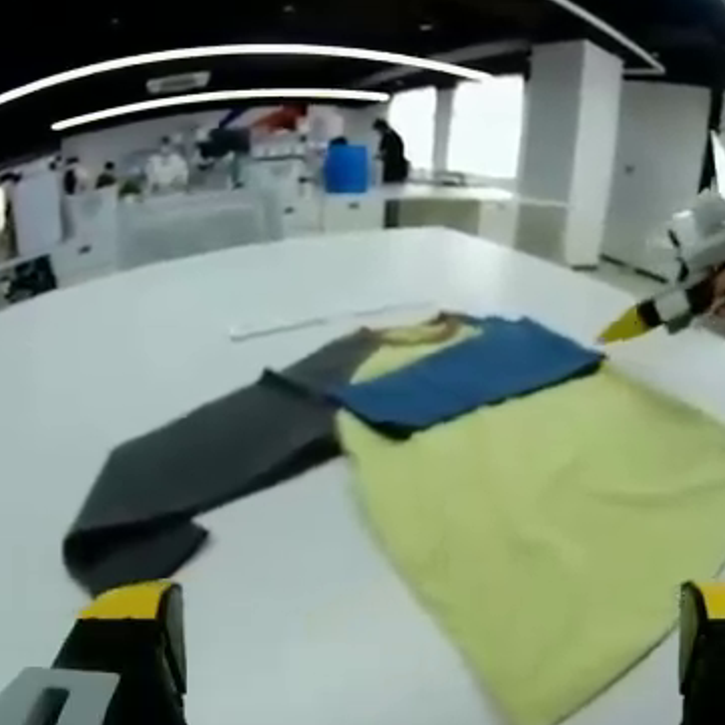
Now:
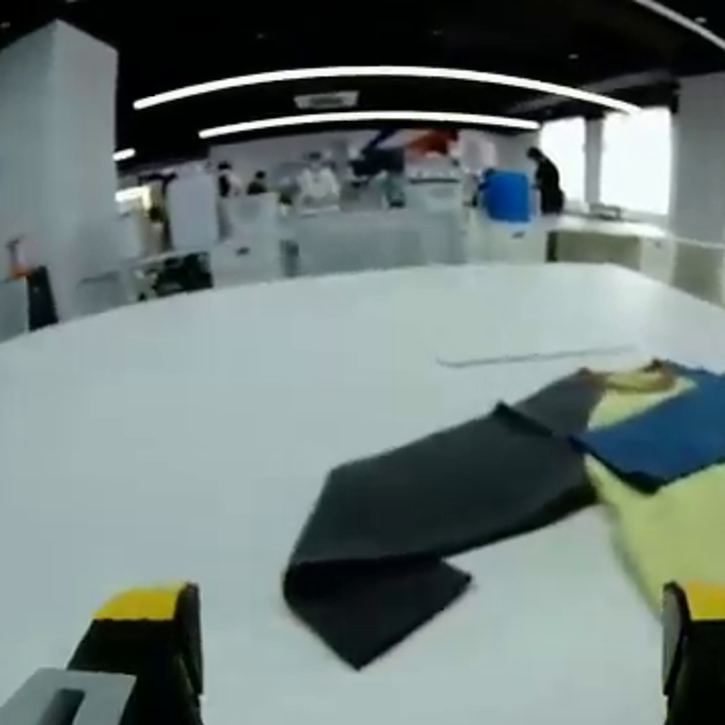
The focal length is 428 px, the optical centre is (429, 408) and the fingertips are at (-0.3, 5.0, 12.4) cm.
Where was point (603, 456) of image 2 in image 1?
[357, 409]
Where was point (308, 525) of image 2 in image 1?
[87, 500]
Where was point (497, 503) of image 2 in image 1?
[237, 463]
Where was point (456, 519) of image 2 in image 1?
[200, 481]
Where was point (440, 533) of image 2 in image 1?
[184, 495]
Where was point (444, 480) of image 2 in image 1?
[200, 447]
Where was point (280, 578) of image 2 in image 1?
[62, 547]
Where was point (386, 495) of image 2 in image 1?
[148, 466]
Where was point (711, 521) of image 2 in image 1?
[471, 462]
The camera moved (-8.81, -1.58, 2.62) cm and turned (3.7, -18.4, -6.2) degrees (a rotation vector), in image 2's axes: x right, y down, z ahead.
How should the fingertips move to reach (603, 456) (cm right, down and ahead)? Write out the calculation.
Same point in image 1: (357, 409)
Lens distortion: too large to triangulate
Estimated depth ≈ 32.2 cm
Right of the camera ≈ 13.9 cm
Down from the camera ≈ 3.9 cm
Offset = (right, down, depth) - fingertips = (13.9, 3.9, 32.2) - (-0.3, 5.0, 12.4) = (14.2, -1.1, 19.8) cm
Between the fingers? no
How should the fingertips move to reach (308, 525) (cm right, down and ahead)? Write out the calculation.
Same point in image 1: (87, 500)
Lens distortion: too large to triangulate
Estimated depth ≈ 26.0 cm
Right of the camera ≈ -7.8 cm
Down from the camera ≈ 7.5 cm
Offset = (right, down, depth) - fingertips = (-7.8, 7.5, 26.0) - (-0.3, 5.0, 12.4) = (-7.5, 2.5, 13.6) cm
Between the fingers? no
